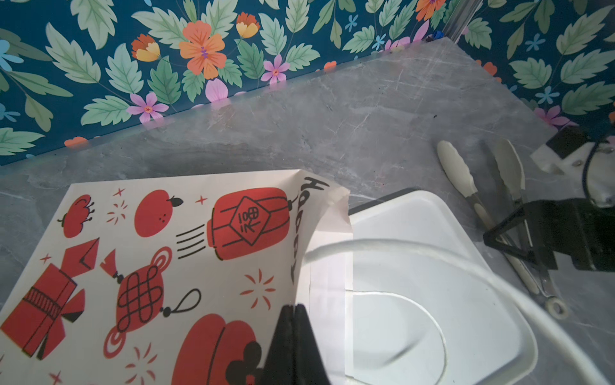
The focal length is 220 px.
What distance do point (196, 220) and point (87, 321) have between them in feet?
0.358

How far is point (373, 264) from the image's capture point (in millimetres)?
284

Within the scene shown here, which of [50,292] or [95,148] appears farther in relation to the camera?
[95,148]

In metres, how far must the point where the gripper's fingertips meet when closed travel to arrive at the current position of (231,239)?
0.104

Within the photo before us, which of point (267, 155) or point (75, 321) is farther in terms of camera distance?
point (267, 155)

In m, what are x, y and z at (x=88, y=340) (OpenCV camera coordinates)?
(-0.160, 0.105, 0.166)

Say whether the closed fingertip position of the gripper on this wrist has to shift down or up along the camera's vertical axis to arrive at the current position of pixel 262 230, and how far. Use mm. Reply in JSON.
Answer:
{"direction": "up", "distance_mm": 24}

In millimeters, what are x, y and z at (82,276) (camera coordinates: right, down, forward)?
(-190, 67, 192)

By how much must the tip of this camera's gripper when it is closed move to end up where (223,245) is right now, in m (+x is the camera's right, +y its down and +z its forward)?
(-0.059, -0.012, 0.086)

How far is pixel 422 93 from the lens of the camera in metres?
0.433

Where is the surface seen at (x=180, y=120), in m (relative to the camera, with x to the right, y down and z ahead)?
(-0.205, -0.125, 0.384)

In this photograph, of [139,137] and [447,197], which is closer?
[447,197]

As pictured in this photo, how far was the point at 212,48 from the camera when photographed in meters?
0.356

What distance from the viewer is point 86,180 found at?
329 millimetres

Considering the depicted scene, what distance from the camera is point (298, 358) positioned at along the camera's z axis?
0.218 ft

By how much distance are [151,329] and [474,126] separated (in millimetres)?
548

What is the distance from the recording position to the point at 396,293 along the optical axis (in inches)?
10.66

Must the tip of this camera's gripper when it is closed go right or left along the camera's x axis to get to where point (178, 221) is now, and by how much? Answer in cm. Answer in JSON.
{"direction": "left", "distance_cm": 10.8}

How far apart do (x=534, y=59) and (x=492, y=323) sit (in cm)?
51.4

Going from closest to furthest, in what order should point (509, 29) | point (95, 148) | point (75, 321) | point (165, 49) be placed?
point (75, 321)
point (165, 49)
point (95, 148)
point (509, 29)

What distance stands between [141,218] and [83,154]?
24.7 cm

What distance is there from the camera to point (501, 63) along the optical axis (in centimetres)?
49.2

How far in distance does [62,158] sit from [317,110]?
427 mm

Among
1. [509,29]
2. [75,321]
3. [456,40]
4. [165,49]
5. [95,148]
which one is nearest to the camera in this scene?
[75,321]

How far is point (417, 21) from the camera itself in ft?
1.607

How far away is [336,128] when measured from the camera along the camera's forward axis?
0.387m

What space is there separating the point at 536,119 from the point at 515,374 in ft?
1.403
